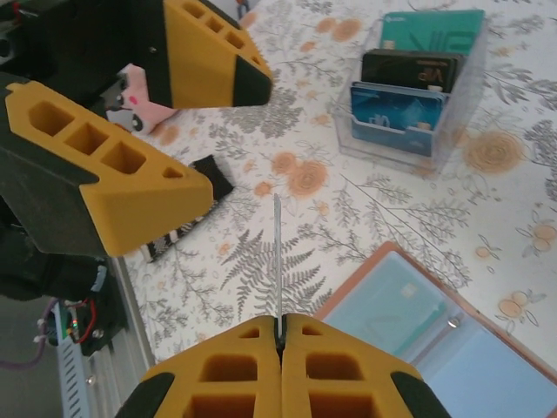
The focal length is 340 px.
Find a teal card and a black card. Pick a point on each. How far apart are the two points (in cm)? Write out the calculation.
Teal card: at (432, 28), depth ≈ 29.4 cm
Black card: at (413, 70), depth ≈ 29.6 cm
Offset across the image ≈ 4.0 cm
Depth offset = 29.6 - 29.4 = 0.2 cm
Total distance = sqrt(offset across the image^2 + depth offset^2) = sqrt(4.0^2 + 0.2^2) = 4.0 cm
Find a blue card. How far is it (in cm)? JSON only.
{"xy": [392, 117], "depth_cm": 31.1}
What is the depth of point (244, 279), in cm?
35.6
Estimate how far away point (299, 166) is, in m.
0.386
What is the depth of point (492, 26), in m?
0.340
